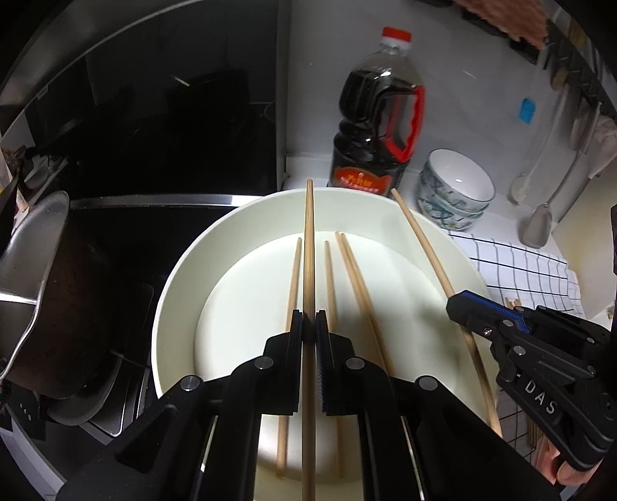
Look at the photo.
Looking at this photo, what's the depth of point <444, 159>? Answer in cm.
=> 29.4 centimetres
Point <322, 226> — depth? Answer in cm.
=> 26.6 centimetres
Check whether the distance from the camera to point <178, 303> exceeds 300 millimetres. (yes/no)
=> No
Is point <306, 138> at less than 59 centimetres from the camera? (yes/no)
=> Yes
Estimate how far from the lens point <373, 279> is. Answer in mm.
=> 243 millimetres
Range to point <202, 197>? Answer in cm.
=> 32.7 centimetres
